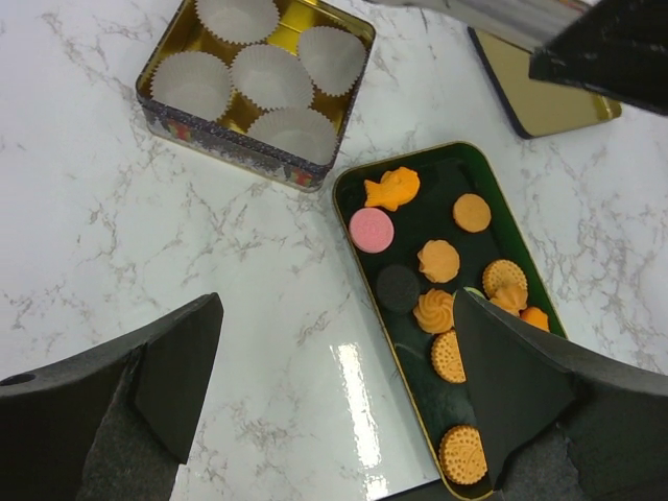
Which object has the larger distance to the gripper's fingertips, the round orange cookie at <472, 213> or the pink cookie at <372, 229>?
the round orange cookie
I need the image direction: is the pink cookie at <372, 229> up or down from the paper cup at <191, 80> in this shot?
down
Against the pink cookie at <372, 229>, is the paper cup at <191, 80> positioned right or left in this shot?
left
